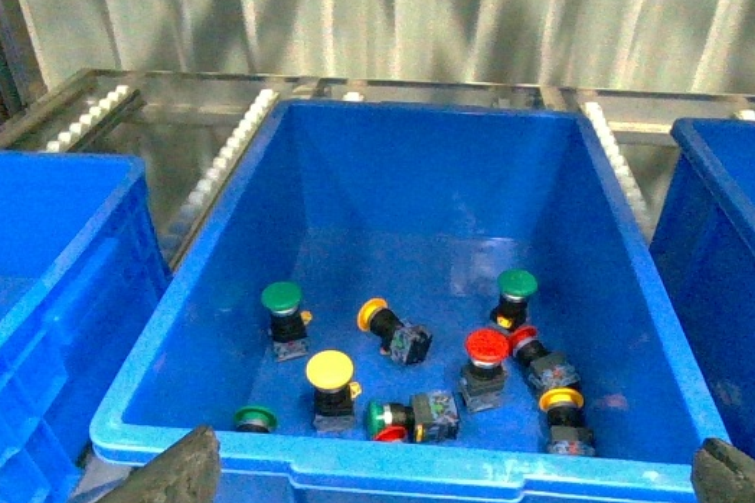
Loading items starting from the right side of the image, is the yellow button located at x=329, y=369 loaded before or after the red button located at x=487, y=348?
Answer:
After.
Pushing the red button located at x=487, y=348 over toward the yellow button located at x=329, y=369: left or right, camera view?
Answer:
Left.
